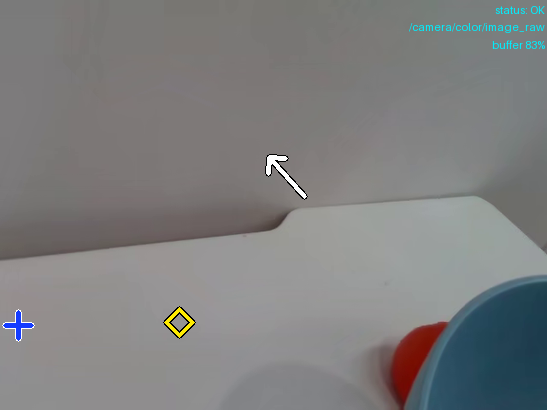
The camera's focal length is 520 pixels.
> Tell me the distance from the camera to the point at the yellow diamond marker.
0.331m
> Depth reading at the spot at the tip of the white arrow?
0.421m
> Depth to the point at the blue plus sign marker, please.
0.282m
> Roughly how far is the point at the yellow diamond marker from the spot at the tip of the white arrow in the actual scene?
0.156m
